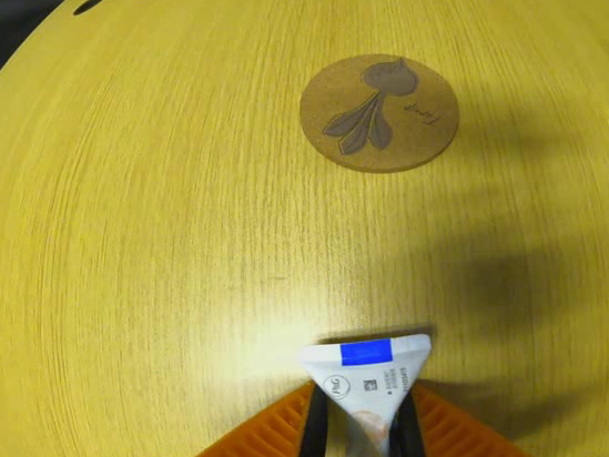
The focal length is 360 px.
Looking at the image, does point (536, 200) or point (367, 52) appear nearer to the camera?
point (536, 200)

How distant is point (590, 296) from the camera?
0.413ft

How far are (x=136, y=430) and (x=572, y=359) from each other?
223 mm

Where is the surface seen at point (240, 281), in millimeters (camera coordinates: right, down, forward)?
(-29, 26, 155)

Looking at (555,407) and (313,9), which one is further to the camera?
(313,9)

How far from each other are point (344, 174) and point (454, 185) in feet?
0.170

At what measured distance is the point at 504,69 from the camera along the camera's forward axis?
6.72 inches

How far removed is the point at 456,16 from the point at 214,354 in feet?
0.912

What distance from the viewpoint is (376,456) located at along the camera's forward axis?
0.107 metres

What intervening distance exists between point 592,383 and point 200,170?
0.763ft

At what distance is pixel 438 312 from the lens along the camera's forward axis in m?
0.139

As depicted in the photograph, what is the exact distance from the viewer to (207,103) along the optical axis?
7.21 inches

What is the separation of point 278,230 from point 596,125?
0.197m

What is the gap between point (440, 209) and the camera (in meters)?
0.150

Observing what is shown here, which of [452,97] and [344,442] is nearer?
[344,442]

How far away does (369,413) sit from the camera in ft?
0.365

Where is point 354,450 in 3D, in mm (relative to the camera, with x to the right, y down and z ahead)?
(16, 100, 114)

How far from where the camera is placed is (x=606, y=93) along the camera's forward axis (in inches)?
6.15

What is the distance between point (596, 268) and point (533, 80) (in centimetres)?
13.3

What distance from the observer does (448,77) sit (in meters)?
0.172

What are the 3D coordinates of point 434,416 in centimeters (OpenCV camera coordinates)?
(4.4, 7.6, 10.3)
